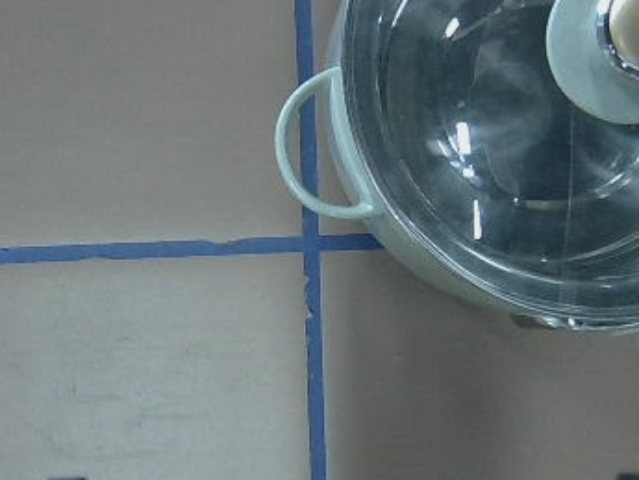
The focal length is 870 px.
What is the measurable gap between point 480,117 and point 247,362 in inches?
7.91

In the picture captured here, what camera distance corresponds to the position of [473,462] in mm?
536

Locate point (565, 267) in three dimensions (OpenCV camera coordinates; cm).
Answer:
(13.3, 1.5, 47.4)

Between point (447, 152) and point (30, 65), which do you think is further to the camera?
point (30, 65)

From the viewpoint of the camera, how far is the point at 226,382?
1.746 ft

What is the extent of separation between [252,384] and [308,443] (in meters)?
0.05

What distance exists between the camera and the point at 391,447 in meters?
0.54

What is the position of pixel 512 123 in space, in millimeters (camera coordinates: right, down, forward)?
(106, -64, 488)

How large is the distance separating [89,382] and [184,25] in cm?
22.6

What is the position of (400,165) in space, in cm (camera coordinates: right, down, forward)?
(3.7, -3.4, 40.2)

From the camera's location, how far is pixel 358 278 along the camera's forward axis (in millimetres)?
533

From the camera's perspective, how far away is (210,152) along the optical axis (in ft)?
1.74

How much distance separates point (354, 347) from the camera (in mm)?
533

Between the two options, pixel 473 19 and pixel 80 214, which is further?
pixel 80 214

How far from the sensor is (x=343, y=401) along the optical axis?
1.752 ft

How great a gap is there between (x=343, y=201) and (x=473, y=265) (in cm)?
14.8

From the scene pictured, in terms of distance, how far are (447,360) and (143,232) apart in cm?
20.3

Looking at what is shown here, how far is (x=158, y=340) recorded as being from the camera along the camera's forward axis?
531mm

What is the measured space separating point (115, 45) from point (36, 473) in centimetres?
26.9

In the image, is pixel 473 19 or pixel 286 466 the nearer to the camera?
pixel 473 19

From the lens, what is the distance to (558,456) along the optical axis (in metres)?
0.54
